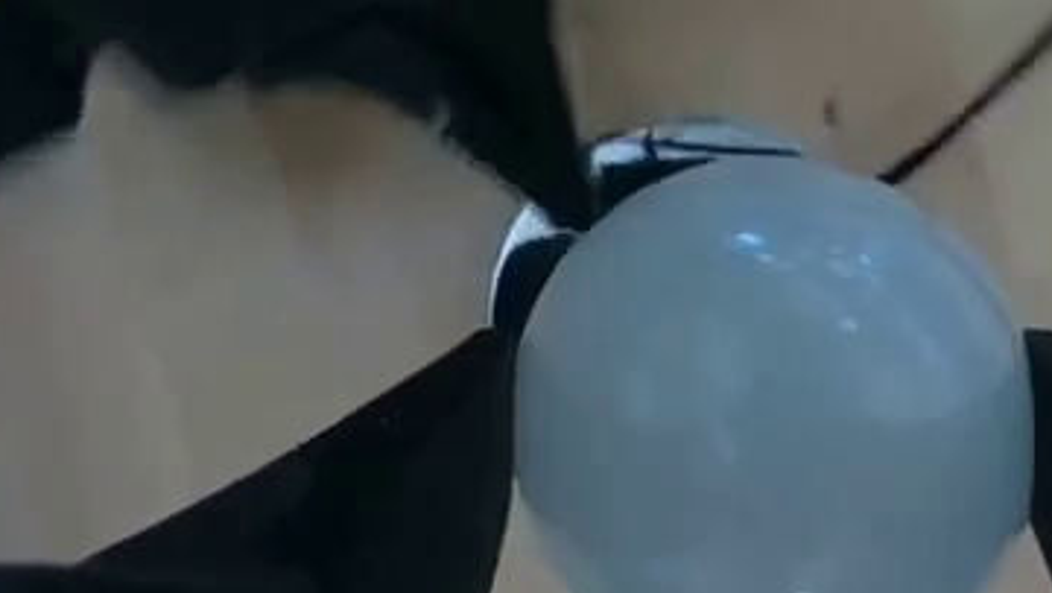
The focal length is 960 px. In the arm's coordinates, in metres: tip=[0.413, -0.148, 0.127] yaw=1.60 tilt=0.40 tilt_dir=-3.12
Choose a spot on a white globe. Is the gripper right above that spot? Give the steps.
White globe: pixel (770, 413)
Where the gripper would land: (760, 361)
Offset right in the picture ≈ 0.000 m
Offset up in the picture ≈ -0.004 m
Picture right, in the arm's axes = (cos(yaw), sin(yaw)) = (cos(1.60), sin(1.60)) = (-0.029, 1.000)
Picture up, in the arm's axes = (-sin(yaw), cos(yaw)) = (-1.000, -0.029)
Move = offset right × picture right + offset up × picture up = 0.000 × (-0.029, 1.000) + (-0.004) × (-1.000, -0.029) = (0.004, 0.000) m
Goal = tip + move = (0.413, -0.148) + (0.004, 0.000) = (0.417, -0.148) m
Length of the move = √(0.004² + 0.000²) = 0.004 m
Lined up (within 0.02 m)? 0.004 < 0.02, so yes
